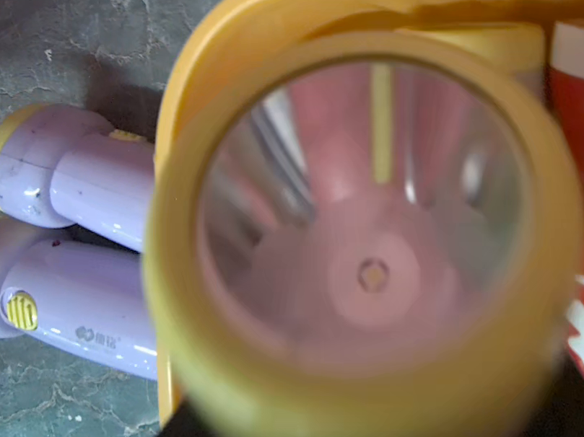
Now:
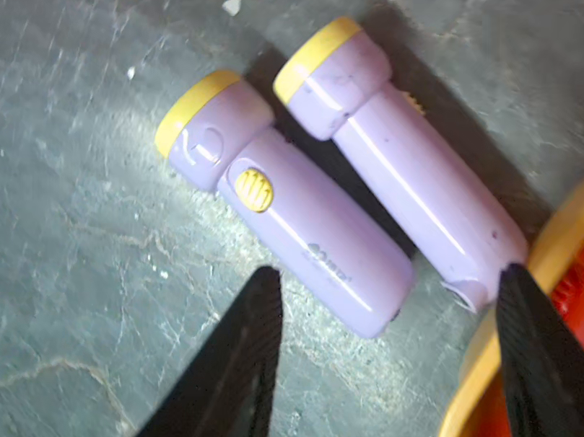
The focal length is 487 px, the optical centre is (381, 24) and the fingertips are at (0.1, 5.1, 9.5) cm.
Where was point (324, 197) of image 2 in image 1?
[87, 278]
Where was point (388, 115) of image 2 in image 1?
[79, 167]
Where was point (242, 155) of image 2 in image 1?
[5, 287]
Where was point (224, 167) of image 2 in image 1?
out of view
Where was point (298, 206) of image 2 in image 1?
[59, 303]
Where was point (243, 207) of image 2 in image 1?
[28, 332]
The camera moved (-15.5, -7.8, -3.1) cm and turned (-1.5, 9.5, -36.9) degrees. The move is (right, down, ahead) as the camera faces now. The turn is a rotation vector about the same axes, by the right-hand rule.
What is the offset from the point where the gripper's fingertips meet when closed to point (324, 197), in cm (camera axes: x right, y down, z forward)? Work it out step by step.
In image 1: (87, 278)
Lens distortion: small
Corrected for the turn = (87, 278) rotated by (1.5, -9.5, 36.9) degrees = (-139, 14)
Parallax in x = -139 - 324 = -463 px
Pixels from centre = -139 - 381 = -520 px
Depth = (focal length * move right - pixels from centre * move ahead) / parallax = (487 * (-15.5) - (-520) * (-3.1)) / (-463) = (-7548.5 - 1612) / (-463) = -9160.5 / (-463) = 19.8 cm
Right of the camera: about -2.3 cm
Down from the camera: about 6.6 cm
From the fingertips = (right, down, depth) - fingertips = (-2.3, 6.6, 19.8) - (0.1, 5.1, 9.5) = (-2.4, 1.5, 10.3) cm
Between the fingers? no
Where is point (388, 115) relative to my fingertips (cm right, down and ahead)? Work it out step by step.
In image 1: (79, 167)
Lens distortion: small
Corrected for the turn = (79, 167) rotated by (1.5, -9.5, 36.9) degrees = (-68, -93)
Parallax in x = -68 - 388 = -456 px
Pixels from centre = -68 - 381 = -449 px
Depth = (focal length * move right - pixels from centre * move ahead) / parallax = (487 * (-15.5) - (-449) * (-3.1)) / (-456) = (-7548.5 - 1391.9) / (-456) = -8940.4 / (-456) = 19.6 cm
Right of the camera: about 0.3 cm
Down from the camera: about 3.4 cm
From the fingertips = (right, down, depth) - fingertips = (0.3, 3.4, 19.6) - (0.1, 5.1, 9.5) = (0.2, -1.7, 10.1) cm
Between the fingers? no
